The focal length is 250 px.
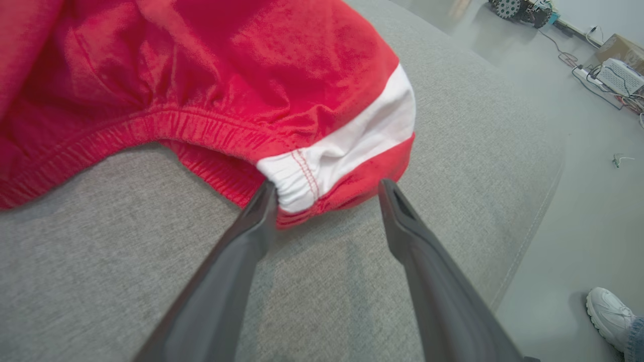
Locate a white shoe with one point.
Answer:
[609, 317]

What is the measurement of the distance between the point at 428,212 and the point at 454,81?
0.212 meters

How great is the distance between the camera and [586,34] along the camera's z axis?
2.568 metres

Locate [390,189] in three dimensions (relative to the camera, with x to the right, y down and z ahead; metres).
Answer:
(0.026, 0.006, 0.093)

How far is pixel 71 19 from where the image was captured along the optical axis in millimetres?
99

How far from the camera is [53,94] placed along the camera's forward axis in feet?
0.337

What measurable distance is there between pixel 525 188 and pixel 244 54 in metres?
0.267

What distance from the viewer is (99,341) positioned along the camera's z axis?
8.8 cm

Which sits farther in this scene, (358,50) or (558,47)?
(558,47)

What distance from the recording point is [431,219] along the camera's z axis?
16.9 cm

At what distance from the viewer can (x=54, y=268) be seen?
9.5 cm

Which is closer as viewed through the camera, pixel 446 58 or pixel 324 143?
pixel 324 143

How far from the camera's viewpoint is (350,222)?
0.481 feet

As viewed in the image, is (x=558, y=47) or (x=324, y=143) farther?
(x=558, y=47)

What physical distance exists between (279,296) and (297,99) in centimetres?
9.3

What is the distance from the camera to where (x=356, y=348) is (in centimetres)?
11.7

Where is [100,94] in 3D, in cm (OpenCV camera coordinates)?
(-10.2, -3.6, 10.9)

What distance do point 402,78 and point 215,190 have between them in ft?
0.361
